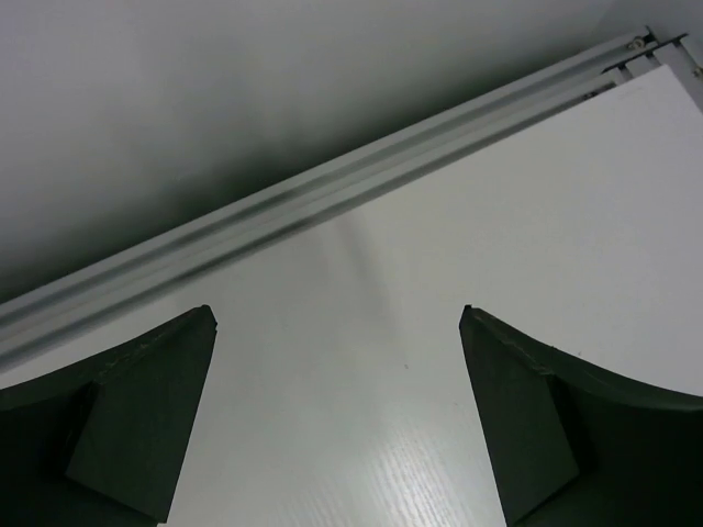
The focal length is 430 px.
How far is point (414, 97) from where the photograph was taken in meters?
0.450

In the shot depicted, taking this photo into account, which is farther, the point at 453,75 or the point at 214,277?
the point at 453,75

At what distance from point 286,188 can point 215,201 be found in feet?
0.401

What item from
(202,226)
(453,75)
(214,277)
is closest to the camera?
(214,277)

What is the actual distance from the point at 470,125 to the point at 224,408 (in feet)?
0.972

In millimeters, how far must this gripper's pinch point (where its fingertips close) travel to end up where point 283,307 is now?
171

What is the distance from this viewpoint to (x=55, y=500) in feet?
0.235

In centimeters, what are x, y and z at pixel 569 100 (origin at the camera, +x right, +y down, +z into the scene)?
(18.2, -14.0, 36.4)

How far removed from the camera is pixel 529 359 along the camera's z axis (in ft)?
0.314

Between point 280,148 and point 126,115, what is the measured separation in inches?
5.78

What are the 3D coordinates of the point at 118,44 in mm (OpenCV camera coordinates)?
(-138, -128, 248)

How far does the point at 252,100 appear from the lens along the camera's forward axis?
13.53 inches

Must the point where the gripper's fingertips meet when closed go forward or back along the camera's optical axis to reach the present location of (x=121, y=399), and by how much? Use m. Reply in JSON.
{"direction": "back", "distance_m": 0.058}

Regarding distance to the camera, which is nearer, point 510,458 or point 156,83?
point 510,458

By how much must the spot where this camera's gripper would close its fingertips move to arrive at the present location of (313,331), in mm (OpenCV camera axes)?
(-24, 30, 162)

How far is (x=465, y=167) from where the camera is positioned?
0.340m

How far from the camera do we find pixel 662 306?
32.0 centimetres

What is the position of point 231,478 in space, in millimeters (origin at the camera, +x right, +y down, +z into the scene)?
(-84, 145, 288)

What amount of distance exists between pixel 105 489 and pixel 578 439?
0.091 m

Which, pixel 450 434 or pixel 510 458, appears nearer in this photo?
pixel 510 458

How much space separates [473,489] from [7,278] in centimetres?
45.7

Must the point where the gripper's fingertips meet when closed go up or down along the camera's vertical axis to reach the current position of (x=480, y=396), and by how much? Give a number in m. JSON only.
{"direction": "down", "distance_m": 0.022}

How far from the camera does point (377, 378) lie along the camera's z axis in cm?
30.5

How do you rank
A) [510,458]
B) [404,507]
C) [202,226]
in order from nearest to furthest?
1. [510,458]
2. [404,507]
3. [202,226]

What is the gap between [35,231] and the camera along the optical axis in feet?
1.205

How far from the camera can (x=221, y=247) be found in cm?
33.9

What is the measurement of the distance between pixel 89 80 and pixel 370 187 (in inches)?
7.87
